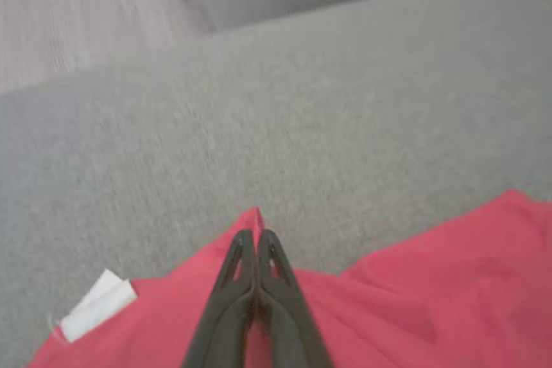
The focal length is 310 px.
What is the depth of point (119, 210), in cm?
17.3
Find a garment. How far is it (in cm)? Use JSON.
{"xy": [421, 329], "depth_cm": 13.6}
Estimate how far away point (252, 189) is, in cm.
17.4
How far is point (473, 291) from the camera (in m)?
0.14
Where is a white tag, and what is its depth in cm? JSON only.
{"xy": [97, 304], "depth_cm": 15.0}
